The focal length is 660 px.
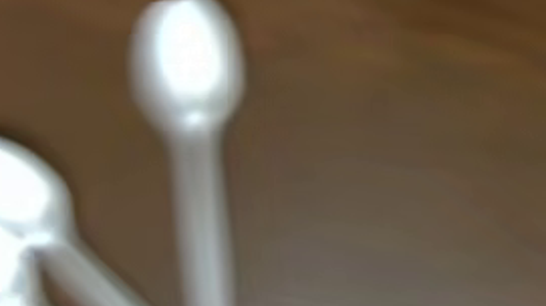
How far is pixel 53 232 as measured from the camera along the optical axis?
0.356 m

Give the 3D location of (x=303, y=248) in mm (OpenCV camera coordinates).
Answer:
(16, 48, 334)

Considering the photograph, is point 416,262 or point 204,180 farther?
point 204,180

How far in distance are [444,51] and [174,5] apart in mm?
133

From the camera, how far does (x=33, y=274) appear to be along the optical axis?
364 millimetres

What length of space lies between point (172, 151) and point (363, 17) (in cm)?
11.7

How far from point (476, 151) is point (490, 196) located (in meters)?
0.023

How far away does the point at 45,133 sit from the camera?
1.188ft

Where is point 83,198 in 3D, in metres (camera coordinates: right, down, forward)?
(-0.091, 0.023, 0.358)

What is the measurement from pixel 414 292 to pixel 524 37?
0.140 metres

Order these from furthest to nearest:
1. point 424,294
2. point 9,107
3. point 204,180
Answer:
point 9,107 → point 204,180 → point 424,294

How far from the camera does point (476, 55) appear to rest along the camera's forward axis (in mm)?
313

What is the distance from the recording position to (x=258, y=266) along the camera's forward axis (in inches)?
13.34

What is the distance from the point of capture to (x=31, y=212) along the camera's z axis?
0.356m

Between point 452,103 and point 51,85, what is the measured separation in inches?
7.94

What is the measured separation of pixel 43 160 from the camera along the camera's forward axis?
0.362m

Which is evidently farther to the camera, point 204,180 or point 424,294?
point 204,180

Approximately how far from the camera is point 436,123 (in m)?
0.318

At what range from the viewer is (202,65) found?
0.333 m

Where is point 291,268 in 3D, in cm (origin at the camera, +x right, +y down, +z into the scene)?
(1.1, 5.8, 33.5)

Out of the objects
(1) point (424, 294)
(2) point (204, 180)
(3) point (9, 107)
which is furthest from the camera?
(3) point (9, 107)

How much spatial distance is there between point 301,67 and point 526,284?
0.515 ft

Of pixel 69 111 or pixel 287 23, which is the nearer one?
pixel 287 23
